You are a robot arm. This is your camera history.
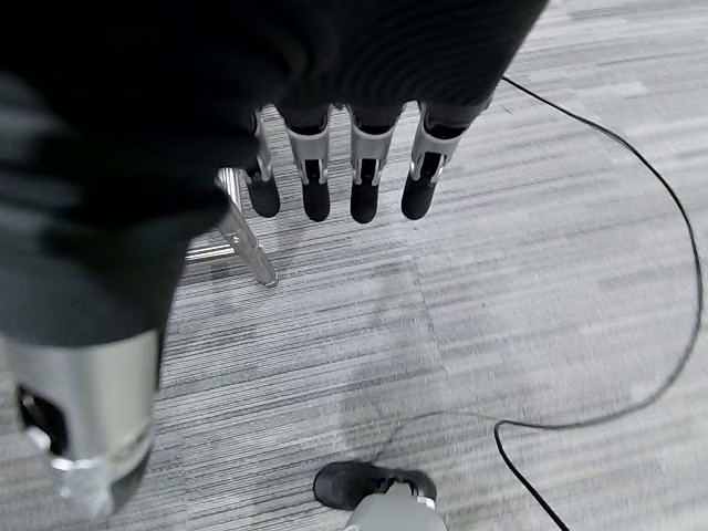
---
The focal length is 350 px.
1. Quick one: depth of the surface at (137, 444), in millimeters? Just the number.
70
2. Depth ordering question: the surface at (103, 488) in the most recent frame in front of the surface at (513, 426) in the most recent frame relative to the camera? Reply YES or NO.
YES
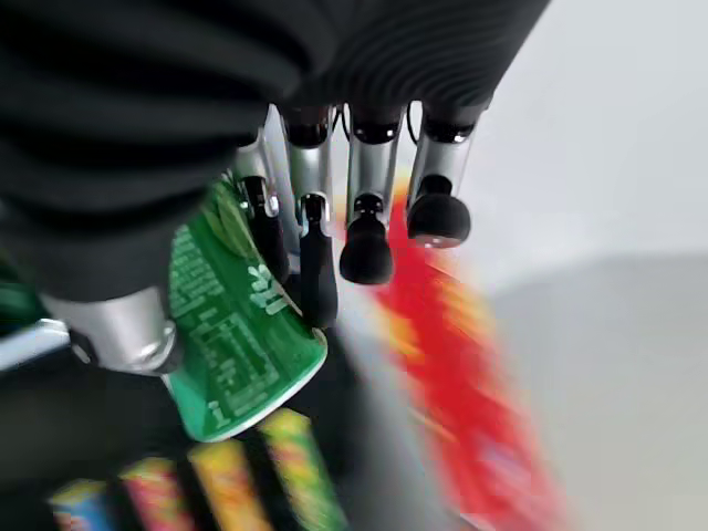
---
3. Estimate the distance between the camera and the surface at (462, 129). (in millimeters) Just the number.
108
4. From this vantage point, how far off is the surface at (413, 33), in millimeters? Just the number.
63
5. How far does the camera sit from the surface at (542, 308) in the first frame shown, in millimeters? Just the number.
599
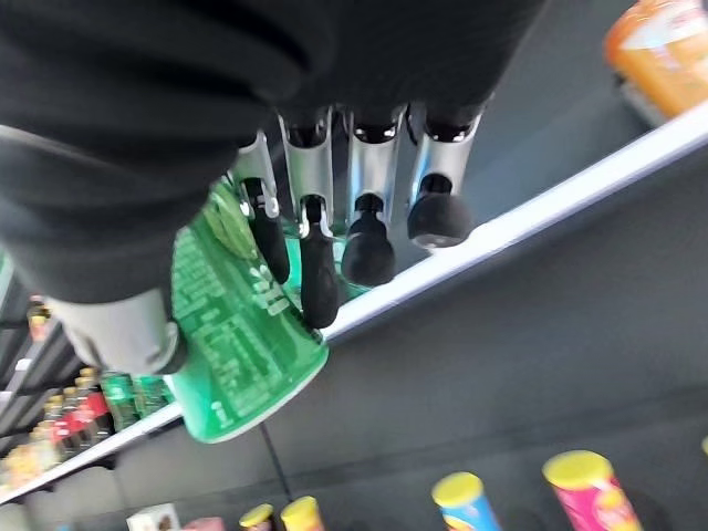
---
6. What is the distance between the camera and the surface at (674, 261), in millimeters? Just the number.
394
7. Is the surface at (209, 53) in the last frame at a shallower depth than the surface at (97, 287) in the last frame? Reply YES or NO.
YES
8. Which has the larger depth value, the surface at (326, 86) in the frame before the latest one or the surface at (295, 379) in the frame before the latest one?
surface at (295, 379) in the frame before the latest one
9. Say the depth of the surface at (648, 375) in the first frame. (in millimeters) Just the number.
566
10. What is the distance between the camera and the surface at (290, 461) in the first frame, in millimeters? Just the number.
539
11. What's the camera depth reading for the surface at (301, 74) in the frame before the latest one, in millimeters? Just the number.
62
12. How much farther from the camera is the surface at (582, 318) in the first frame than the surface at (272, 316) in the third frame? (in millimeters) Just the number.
469
